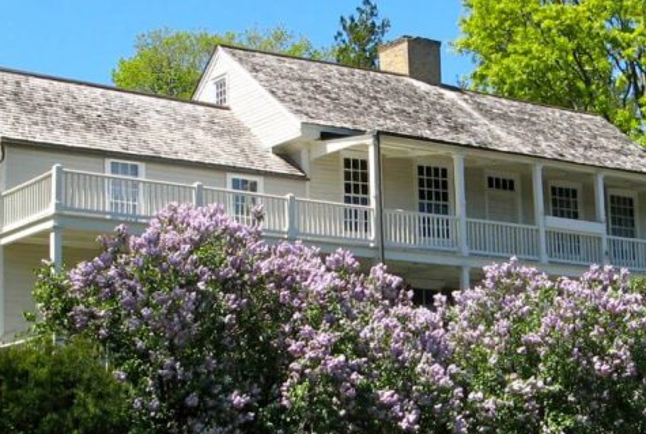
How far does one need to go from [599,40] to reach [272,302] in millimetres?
21885

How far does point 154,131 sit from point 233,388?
10.6 meters

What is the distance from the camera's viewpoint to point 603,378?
66.0ft

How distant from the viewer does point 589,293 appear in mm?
20718

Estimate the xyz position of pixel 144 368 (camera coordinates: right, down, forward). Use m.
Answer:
(-2.30, 1.95, 17.24)

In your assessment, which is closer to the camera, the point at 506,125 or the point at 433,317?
the point at 433,317

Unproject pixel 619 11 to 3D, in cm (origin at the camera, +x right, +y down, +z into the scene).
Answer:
(827, -572, 3753)

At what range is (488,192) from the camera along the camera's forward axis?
3143 cm

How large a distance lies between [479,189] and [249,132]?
579 cm

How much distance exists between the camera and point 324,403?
17322 millimetres

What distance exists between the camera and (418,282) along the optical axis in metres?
28.8

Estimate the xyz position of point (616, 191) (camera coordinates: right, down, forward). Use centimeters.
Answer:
(727, -64, 3322)

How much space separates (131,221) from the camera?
22984 mm

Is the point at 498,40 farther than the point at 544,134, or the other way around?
the point at 498,40

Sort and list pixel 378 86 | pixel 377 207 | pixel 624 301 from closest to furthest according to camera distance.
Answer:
pixel 624 301 < pixel 377 207 < pixel 378 86

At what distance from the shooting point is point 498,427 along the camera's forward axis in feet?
62.9

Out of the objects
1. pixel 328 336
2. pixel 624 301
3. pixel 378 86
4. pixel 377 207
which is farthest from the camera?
pixel 378 86

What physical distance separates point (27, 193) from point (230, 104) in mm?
7726

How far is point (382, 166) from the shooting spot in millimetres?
29568

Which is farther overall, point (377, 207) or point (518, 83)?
point (518, 83)

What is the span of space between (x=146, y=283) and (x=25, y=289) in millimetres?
7603

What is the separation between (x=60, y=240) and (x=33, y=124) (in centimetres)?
363

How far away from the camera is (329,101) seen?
2963 centimetres
